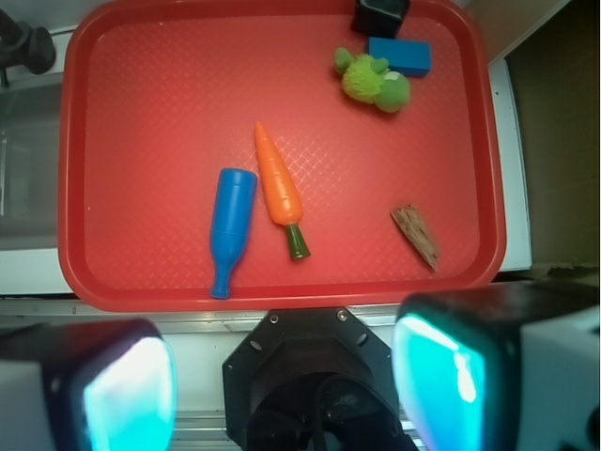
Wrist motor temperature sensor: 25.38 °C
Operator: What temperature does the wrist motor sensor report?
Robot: The wrist motor sensor reports 25.38 °C.
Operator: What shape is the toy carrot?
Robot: It is a long, slim cone that tapers to a point.
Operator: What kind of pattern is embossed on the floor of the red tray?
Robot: A fine crisscross diamond pattern
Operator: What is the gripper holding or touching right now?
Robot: The gripper isn't holding or touching anything.
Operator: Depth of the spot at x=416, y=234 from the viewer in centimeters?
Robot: 28.9 cm
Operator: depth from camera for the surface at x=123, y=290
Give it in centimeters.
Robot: 28.8 cm
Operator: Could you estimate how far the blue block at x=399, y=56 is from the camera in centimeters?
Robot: 29.3 cm
